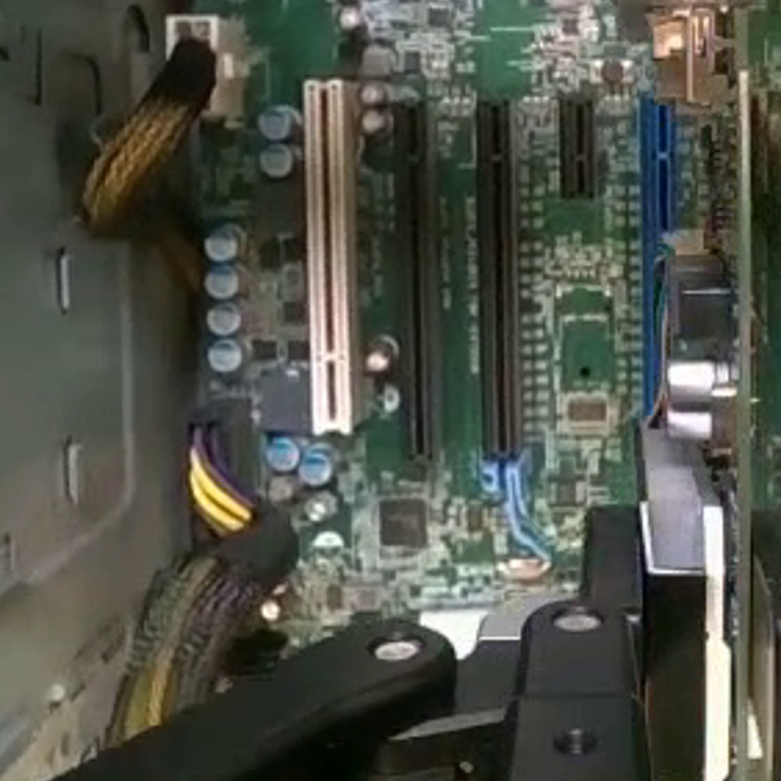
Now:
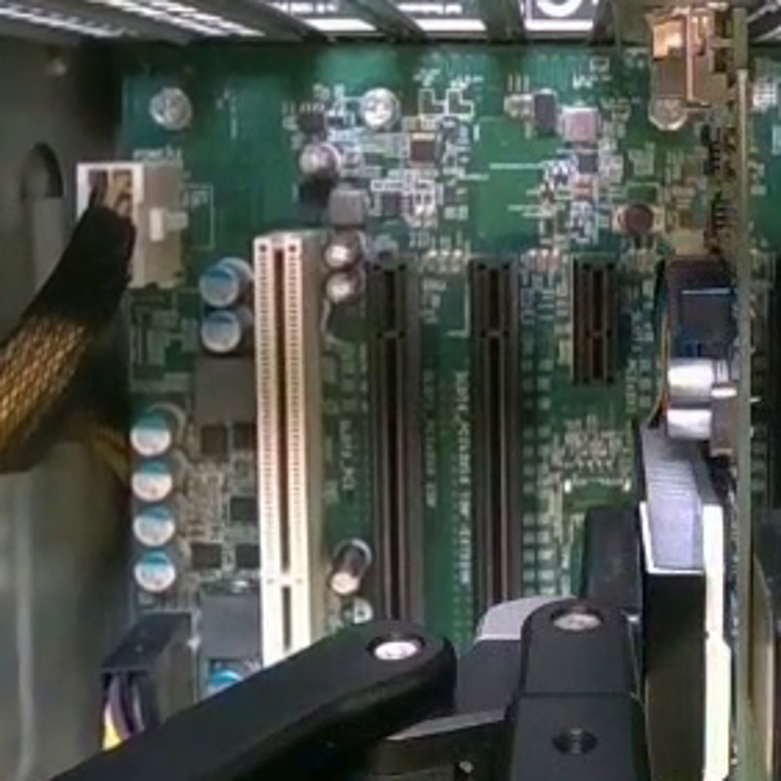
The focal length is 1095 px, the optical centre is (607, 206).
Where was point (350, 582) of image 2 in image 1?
[382, 363]
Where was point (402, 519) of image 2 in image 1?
[424, 316]
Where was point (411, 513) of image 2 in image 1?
[431, 311]
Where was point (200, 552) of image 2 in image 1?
[260, 347]
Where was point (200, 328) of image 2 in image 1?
[259, 160]
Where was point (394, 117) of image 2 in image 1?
out of view
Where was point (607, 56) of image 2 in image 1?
out of view
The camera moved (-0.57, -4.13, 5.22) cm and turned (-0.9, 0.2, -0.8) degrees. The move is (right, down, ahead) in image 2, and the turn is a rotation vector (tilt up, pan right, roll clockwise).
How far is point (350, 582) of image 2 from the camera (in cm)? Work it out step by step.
Same point in image 1: (382, 363)
Lens distortion: small
With the camera's turn undone = (382, 363) rotated by (0.9, -0.2, 0.8) degrees = (376, 342)
Parallax in y = 342 - 582 = -240 px
Pixels from centre = 342 - 206 = 136 px
Depth = (focal length * move down - pixels from centre * move ahead) / parallax = (1095 * (-4.13) - 136 * 5.22) / (-240) = (-4522.35 - 709.92) / (-240) = -5232.27 / (-240) = 21.8 cm
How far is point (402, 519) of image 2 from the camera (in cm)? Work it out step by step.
Same point in image 1: (424, 316)
Lens distortion: small
With the camera's turn undone = (424, 316) rotated by (0.9, -0.2, 0.8) degrees = (419, 296)
Parallax in y = 296 - 519 = -223 px
Pixels from centre = 296 - 206 = 90 px
Depth = (focal length * move down - pixels from centre * move ahead) / parallax = (1095 * (-4.13) - 90 * 5.22) / (-223) = (-4522.35 - 469.8) / (-223) = -4992.15 / (-223) = 22.4 cm
